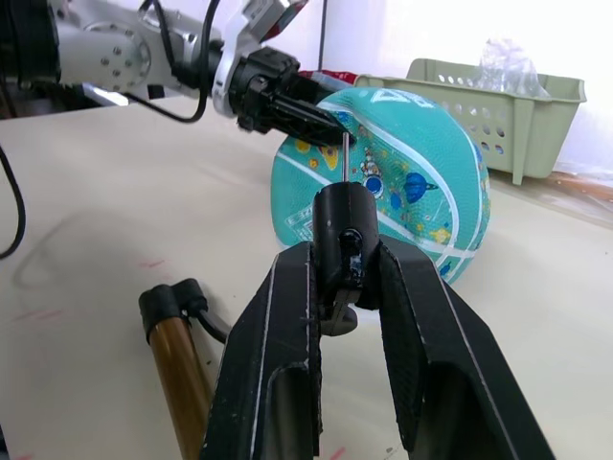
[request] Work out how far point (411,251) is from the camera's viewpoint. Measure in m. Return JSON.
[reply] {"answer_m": 0.086}
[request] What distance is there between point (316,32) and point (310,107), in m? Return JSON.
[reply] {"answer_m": 0.886}
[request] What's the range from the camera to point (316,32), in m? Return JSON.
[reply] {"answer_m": 1.048}
